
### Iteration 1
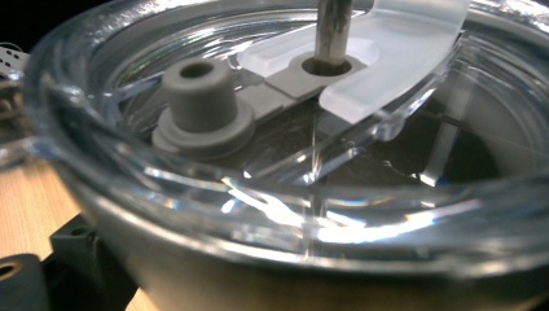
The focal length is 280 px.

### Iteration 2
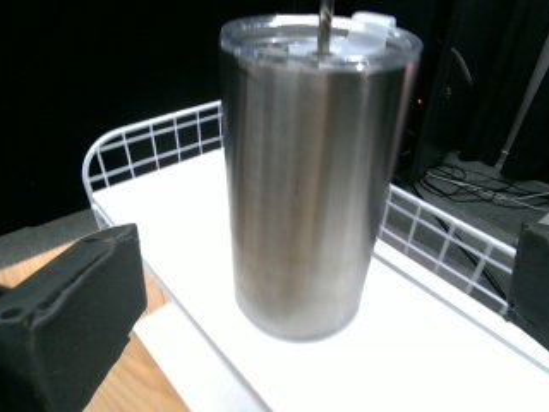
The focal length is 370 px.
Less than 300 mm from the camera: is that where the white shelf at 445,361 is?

Yes

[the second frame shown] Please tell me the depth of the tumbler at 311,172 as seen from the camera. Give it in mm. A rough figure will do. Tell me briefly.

It's roughly 151 mm from the lens.

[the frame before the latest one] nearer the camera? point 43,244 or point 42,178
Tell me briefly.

It's point 43,244.

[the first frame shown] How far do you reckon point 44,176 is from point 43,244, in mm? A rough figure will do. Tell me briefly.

Roughly 105 mm.

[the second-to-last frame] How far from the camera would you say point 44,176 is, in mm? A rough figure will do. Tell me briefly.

I'd say 351 mm.

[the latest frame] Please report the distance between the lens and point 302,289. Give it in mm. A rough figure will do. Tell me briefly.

190 mm, roughly.

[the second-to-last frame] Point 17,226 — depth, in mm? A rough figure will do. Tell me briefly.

I'd estimate 300 mm.

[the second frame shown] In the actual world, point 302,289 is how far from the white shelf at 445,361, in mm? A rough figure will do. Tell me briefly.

That's roughly 98 mm.

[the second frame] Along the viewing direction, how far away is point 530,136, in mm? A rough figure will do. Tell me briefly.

1773 mm.

